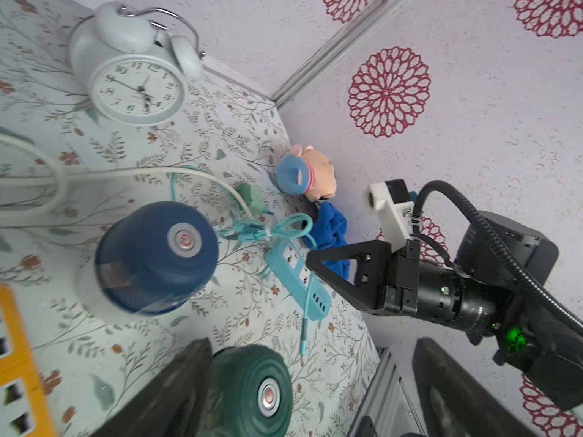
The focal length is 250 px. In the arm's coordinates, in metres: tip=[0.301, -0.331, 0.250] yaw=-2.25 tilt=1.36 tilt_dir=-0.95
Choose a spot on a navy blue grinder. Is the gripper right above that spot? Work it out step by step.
Navy blue grinder: pixel (154, 253)
Going straight down, the gripper lands at: (83, 413)
Offset right in the image ≈ -0.033 m (as if seen from straight overhead; perspective puts the point's pixel right of the landing spot)
Offset up in the image ≈ 0.079 m
Image right, in the arm's axes = (cos(yaw), sin(yaw)) = (cos(-2.25), sin(-2.25)) = (-0.628, -0.778)
Image up, in the arm's axes = (-sin(yaw), cos(yaw)) = (0.778, -0.628)
Move = offset right × image right + offset up × image up = -0.033 × (-0.628, -0.778) + 0.079 × (0.778, -0.628) = (0.082, -0.024) m
New position = tip + move = (0.301, -0.331) + (0.082, -0.024) = (0.383, -0.355) m
Length of the move = √(0.082² + (-0.024)²) = 0.085 m
Lined up (within 0.02 m)? 0.085 ≥ 0.02, so no
